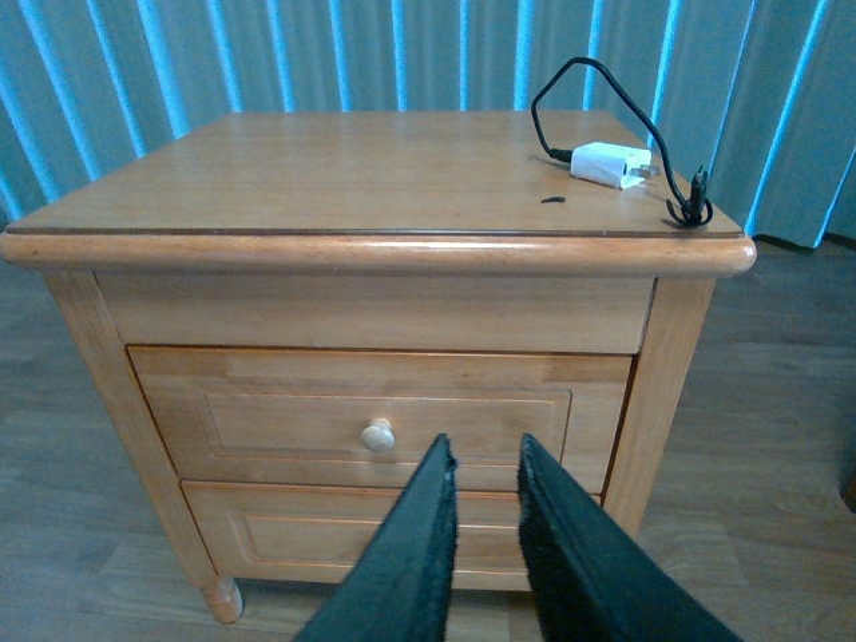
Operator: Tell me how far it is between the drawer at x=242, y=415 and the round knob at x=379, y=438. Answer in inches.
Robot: 4.5 in
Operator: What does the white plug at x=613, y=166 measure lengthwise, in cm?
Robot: 6.2 cm
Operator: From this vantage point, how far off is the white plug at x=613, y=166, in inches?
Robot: 15.1 in
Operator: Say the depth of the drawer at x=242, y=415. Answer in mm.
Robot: 427 mm
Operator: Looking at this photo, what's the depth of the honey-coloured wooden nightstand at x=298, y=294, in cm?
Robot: 35.9 cm
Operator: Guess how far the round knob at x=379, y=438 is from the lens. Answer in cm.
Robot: 40.2 cm
